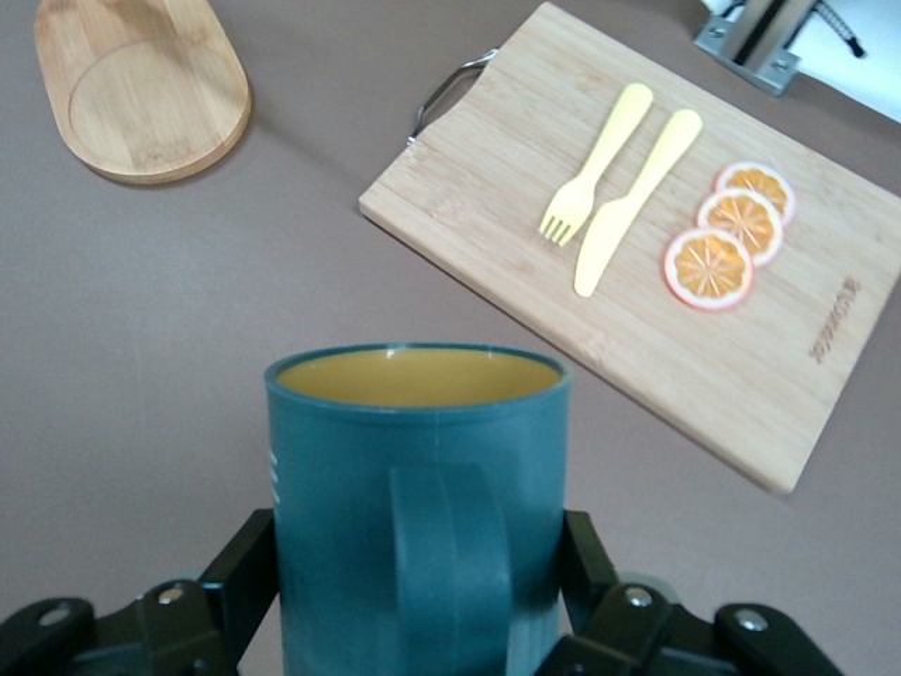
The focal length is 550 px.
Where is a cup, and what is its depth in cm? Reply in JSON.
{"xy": [420, 451], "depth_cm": 11.2}
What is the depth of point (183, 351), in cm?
34.8
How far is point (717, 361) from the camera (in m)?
0.344
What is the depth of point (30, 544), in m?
0.308
